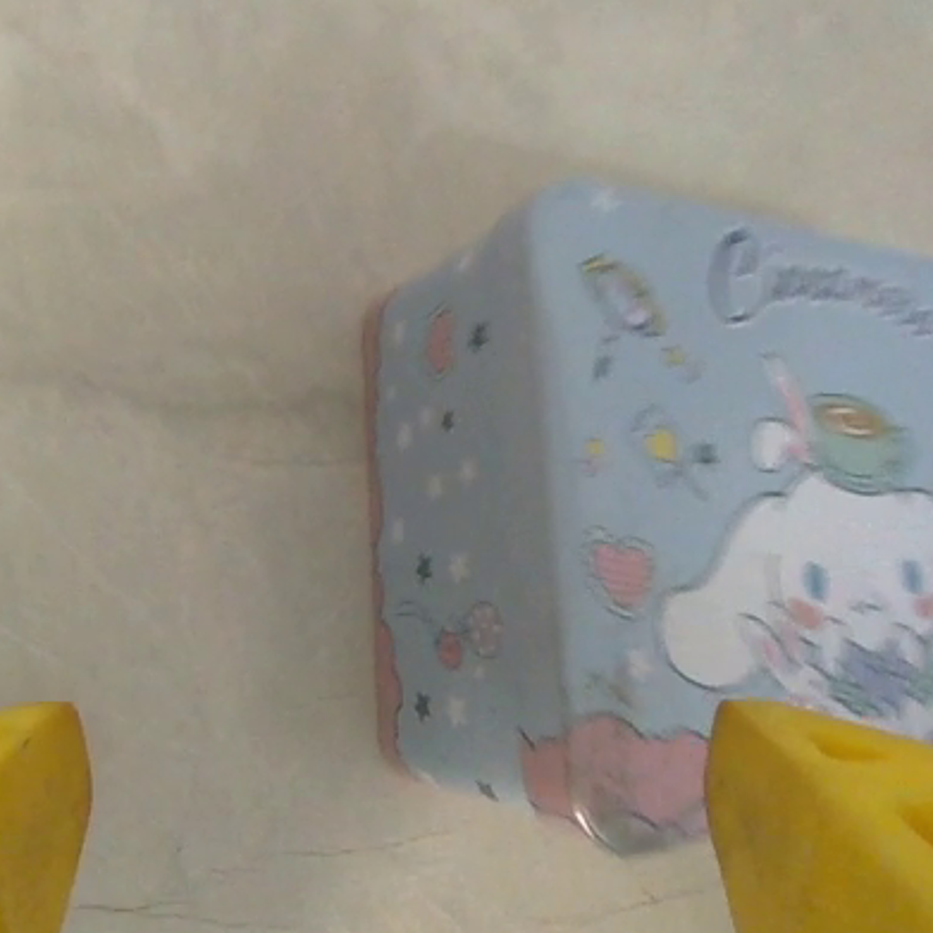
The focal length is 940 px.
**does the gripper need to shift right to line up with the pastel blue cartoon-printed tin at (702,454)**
Yes

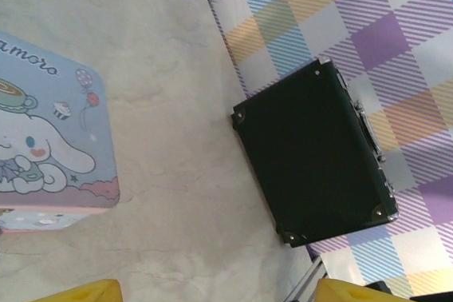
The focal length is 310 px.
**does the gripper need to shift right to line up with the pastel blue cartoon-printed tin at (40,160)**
No

